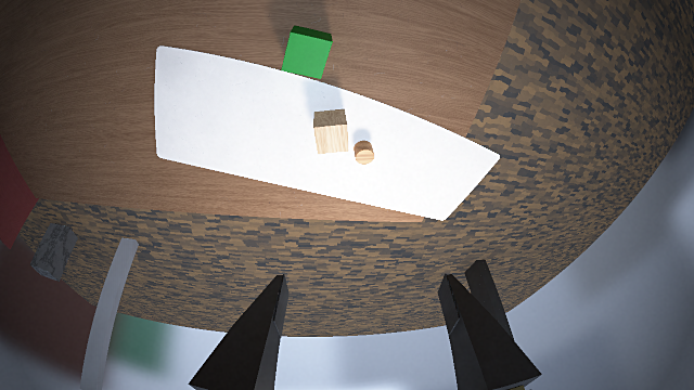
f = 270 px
- 3D distance between the point at <548, 103> and the block at pixel <331, 131>: 168 centimetres.
- the point at <166, 244> depth value: 198 centimetres.
- straight-line distance the point at <99, 182> to the cylinder at pixel <363, 152>: 58 centimetres.
